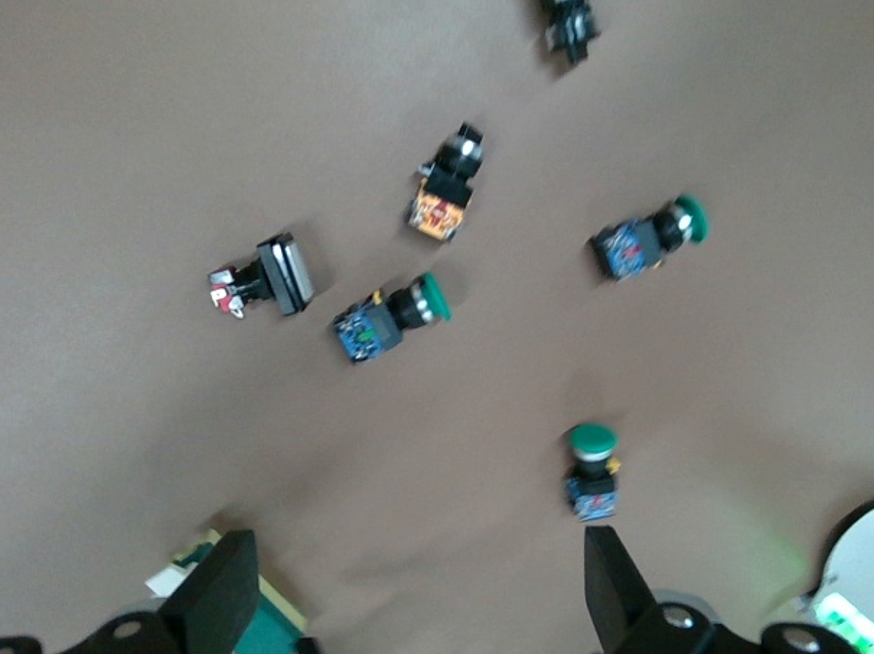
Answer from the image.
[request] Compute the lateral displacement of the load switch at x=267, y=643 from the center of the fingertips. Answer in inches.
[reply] 5.4 in to the left.
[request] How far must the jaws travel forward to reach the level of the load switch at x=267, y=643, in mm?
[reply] 254 mm.
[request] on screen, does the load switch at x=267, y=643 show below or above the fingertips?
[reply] Below.
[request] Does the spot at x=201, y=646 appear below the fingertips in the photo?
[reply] Yes.
